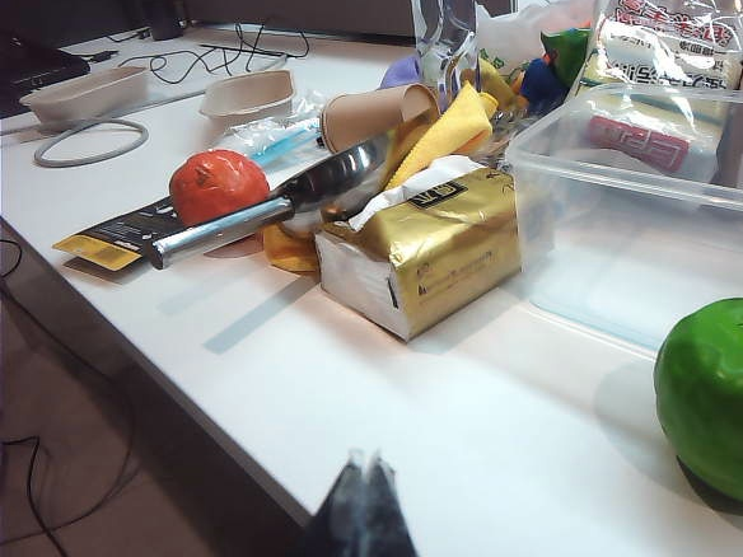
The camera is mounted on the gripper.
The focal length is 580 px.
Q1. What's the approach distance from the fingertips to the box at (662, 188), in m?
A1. 0.169 m

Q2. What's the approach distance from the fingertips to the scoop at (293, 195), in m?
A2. 0.307 m

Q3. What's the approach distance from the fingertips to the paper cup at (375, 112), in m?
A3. 0.449 m

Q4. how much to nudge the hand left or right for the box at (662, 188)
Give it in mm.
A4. right: 123 mm

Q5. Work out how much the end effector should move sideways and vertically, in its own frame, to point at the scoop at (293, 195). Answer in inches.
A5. left: 3.0 in, down: 1.9 in

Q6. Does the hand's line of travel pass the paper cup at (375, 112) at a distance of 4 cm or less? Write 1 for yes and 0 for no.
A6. 1

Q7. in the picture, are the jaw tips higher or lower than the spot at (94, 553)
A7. higher

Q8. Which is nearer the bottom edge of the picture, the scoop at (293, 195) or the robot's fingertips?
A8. the robot's fingertips

